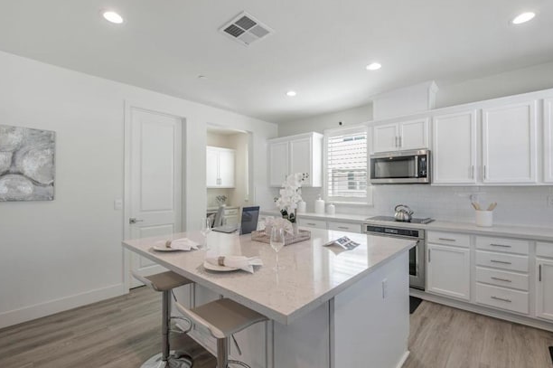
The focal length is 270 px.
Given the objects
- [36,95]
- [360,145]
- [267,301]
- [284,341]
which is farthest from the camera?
[360,145]

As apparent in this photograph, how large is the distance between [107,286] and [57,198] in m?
1.23

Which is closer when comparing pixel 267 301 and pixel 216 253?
pixel 267 301

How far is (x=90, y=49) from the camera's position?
265 cm

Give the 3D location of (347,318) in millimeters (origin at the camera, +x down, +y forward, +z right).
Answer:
(718, 1413, 379)

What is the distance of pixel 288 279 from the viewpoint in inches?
52.5

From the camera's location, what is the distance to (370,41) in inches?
97.3

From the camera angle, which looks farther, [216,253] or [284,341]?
[216,253]

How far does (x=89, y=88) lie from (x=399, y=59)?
360 centimetres

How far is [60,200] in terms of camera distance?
9.93ft

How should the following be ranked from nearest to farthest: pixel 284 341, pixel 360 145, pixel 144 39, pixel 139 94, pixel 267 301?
pixel 267 301, pixel 284 341, pixel 144 39, pixel 139 94, pixel 360 145

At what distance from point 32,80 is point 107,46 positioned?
41.1 inches

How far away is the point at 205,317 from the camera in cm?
138

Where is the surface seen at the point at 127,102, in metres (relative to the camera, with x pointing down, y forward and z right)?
(-1.08, 3.56, -1.97)

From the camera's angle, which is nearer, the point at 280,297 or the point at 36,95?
the point at 280,297

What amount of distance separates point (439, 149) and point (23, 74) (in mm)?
4790

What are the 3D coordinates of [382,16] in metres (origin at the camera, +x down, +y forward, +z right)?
(-1.34, 2.12, 0.85)

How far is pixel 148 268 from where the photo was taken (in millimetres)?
3910

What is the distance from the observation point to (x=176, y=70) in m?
3.09

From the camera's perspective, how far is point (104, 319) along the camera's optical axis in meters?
2.82

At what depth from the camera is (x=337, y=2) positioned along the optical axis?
197 cm

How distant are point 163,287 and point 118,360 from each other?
2.89 ft

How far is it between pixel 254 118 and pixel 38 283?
3960mm
